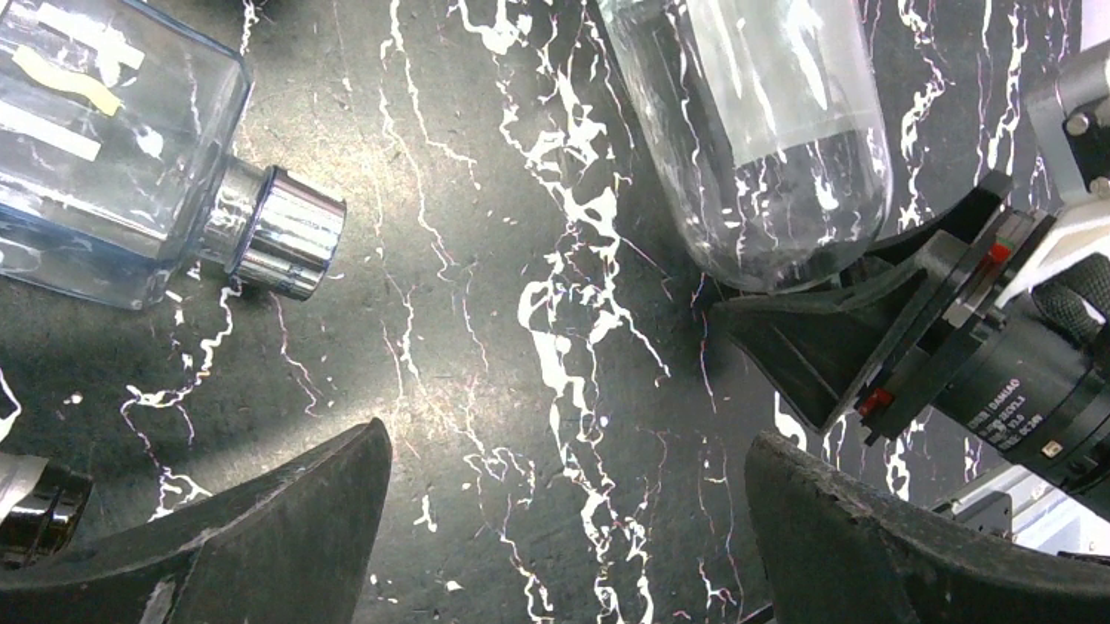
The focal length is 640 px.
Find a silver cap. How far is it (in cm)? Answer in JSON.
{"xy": [285, 255], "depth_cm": 17.5}
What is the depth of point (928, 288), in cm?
21.9
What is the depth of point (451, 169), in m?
0.250
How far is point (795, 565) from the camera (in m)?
0.115
